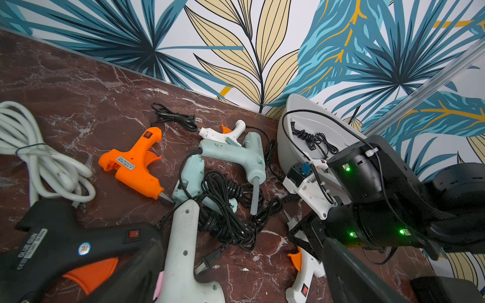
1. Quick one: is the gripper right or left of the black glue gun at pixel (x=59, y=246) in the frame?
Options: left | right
right
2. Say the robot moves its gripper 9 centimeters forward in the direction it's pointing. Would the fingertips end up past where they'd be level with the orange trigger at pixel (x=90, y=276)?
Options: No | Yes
Yes
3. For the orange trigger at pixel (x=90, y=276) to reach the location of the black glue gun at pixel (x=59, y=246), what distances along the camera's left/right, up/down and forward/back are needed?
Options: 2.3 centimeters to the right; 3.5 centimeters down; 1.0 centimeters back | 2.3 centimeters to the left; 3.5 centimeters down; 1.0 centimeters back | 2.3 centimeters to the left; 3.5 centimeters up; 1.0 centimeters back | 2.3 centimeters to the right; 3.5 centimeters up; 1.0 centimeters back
2.3 centimeters to the left; 3.5 centimeters up; 1.0 centimeters back
